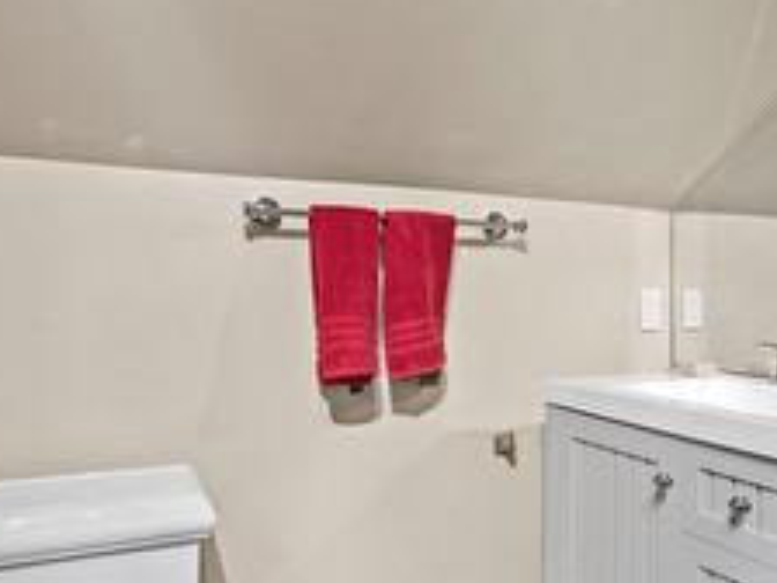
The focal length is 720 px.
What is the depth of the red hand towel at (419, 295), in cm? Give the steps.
Endpoints: (418, 210), (418, 382)
Real size ≈ 37.8 cm
Size in the image = 382 - 210 = 172 px
Depth = focal length · real size / size in the image = 720 · 37.8 / 172 = 158.2 cm
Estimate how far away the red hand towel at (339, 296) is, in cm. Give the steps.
Endpoints: (342, 205), (349, 387)
Real size ≈ 38.2 cm
Size in the image = √((349 - 342)² + (387 - 205)²) = 182 px
Depth = focal length · real size / size in the image = 720 · 38.2 / 182 = 151.1 cm
